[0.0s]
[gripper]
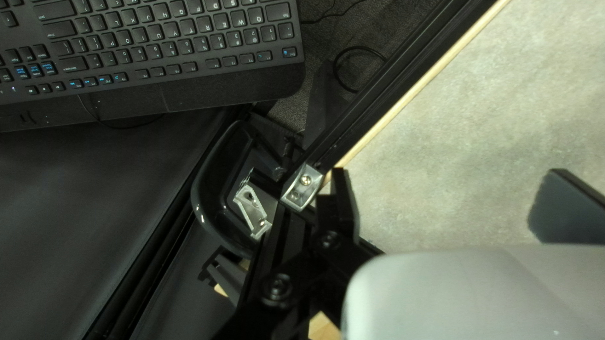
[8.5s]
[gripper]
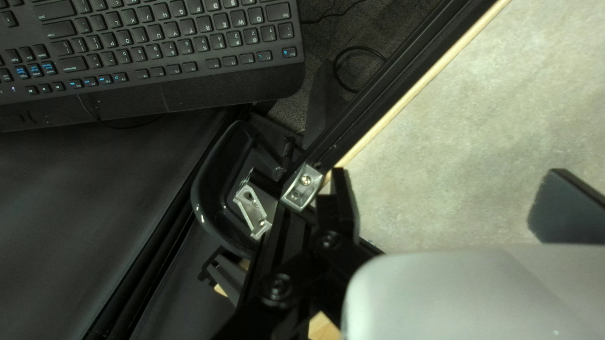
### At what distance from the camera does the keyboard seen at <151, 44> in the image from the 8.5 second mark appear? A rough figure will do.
Roughly 15 inches.

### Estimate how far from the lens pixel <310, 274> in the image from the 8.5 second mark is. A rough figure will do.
Roughly 4 inches.

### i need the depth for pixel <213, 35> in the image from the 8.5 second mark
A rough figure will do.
Roughly 14 inches.

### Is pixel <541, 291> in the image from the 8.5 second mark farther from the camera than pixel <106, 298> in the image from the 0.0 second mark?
Nope.

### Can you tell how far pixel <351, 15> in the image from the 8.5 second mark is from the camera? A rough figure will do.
Roughly 40 inches.

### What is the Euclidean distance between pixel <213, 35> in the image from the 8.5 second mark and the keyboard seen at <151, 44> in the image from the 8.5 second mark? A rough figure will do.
Roughly 3 inches.

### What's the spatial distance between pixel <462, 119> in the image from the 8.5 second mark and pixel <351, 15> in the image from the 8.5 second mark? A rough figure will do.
Roughly 35 inches.

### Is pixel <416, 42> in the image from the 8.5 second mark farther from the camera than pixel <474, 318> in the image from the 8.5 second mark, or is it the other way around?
Pixel <416, 42> in the image from the 8.5 second mark.

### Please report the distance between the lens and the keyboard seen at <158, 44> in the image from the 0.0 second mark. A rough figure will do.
Roughly 15 inches.

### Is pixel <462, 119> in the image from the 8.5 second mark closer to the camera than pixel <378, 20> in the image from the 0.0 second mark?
Yep.

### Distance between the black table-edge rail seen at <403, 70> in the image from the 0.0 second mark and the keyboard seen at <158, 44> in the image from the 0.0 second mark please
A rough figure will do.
Roughly 11 inches.

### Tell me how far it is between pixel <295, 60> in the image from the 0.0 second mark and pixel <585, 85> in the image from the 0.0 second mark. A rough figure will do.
Roughly 10 inches.

